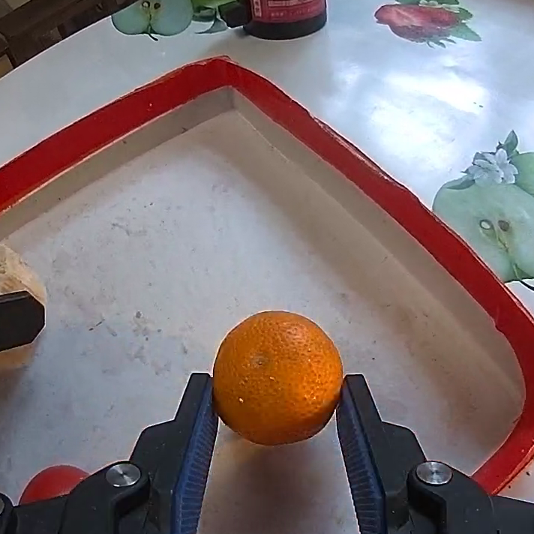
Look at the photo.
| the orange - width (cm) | 3 |
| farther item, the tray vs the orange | tray |
